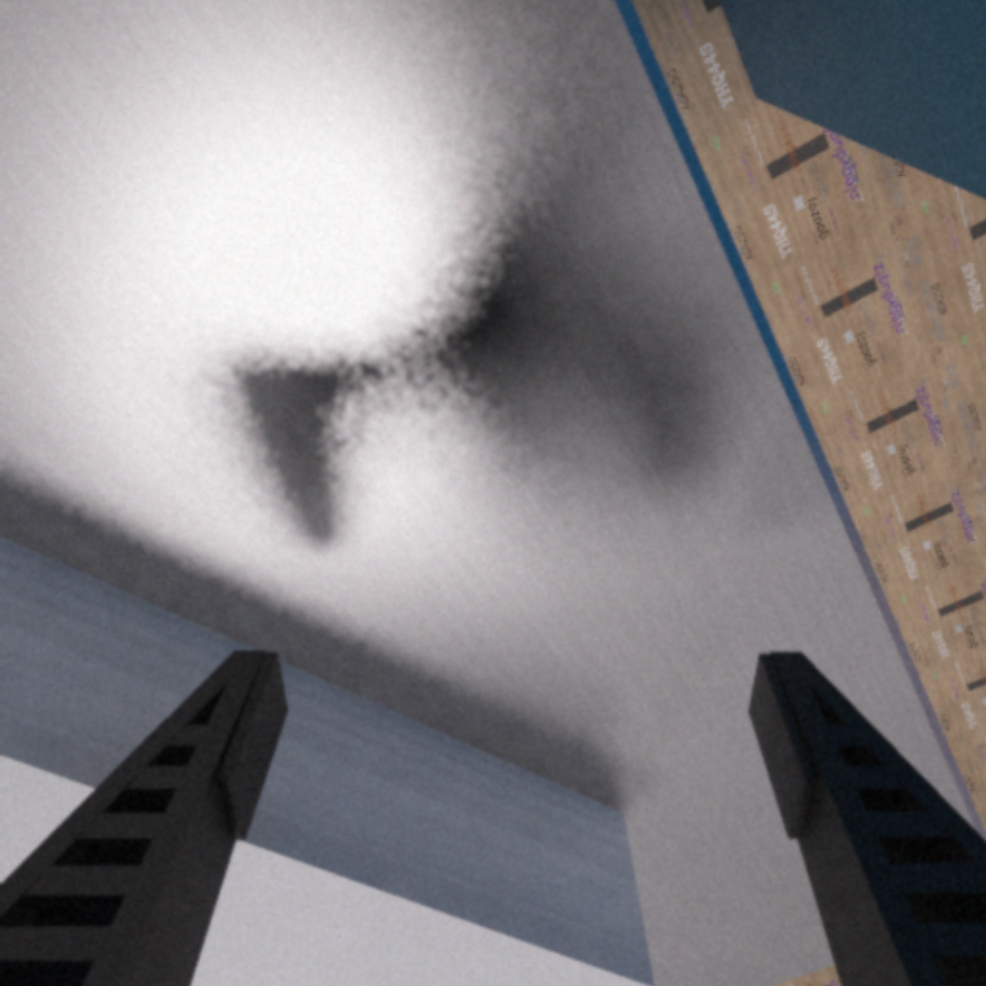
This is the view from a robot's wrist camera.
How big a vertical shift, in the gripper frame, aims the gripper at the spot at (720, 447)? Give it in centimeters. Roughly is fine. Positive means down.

-2

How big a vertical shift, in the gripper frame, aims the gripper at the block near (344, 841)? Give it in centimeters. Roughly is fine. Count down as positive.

+3

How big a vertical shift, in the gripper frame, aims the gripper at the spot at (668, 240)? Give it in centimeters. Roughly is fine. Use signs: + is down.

-5

